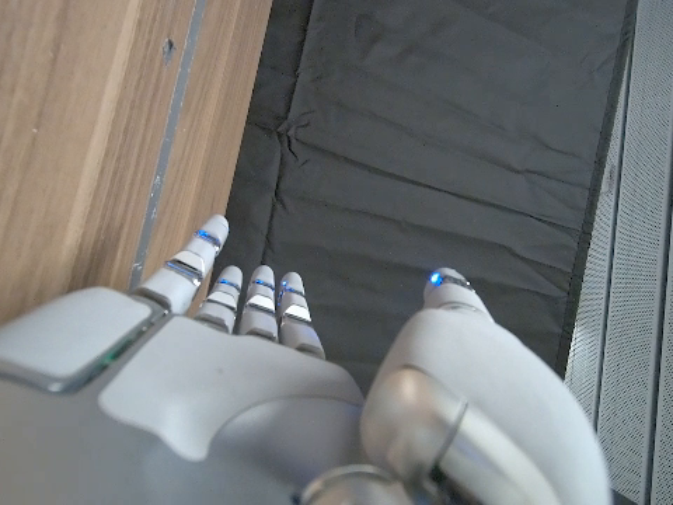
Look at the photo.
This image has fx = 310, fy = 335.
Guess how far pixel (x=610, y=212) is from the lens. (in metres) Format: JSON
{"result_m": 1.465}
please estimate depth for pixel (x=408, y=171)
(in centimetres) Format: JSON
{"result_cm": 69.1}
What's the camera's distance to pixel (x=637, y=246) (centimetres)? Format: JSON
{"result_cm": 134.6}
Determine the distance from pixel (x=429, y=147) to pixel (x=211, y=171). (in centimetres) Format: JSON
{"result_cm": 50.8}
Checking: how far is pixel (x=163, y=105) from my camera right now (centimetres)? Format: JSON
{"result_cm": 22.0}
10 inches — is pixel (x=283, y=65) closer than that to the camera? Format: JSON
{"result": false}
